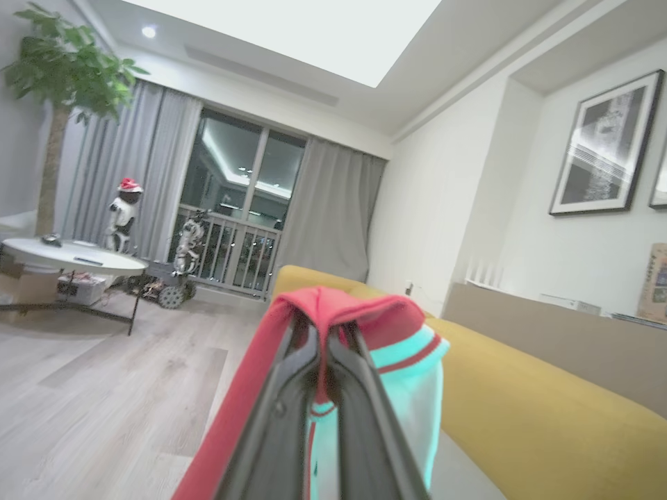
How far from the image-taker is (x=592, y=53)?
1.785m

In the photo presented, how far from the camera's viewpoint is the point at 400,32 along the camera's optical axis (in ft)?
8.143

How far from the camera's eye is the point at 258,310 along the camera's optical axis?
3831mm

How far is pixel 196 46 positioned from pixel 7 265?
2647 mm

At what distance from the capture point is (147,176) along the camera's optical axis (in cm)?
354.8

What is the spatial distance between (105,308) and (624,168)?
3.376 m

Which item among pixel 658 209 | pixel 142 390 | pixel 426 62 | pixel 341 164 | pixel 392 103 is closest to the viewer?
pixel 658 209

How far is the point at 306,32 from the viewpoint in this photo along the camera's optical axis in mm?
2786

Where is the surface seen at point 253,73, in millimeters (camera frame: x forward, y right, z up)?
(3601, -830, 1843)

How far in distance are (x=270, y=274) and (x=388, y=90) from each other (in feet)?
7.582

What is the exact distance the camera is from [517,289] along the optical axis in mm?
1972

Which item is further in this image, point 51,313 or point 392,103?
point 392,103

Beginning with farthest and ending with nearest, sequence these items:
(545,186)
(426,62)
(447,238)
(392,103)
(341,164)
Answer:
1. (341,164)
2. (392,103)
3. (426,62)
4. (447,238)
5. (545,186)

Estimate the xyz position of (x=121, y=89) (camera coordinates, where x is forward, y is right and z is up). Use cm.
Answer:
(251.2, -157.8, 119.2)

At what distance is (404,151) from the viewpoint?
11.959ft

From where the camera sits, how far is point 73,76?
2.378m

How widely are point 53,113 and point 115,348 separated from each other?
1.998 meters

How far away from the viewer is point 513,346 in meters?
1.530

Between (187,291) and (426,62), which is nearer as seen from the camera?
(426,62)

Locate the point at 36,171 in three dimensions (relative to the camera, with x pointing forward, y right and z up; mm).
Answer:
(2596, -2320, 617)

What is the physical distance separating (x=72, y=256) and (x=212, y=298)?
1960 millimetres

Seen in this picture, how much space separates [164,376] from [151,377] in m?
0.066
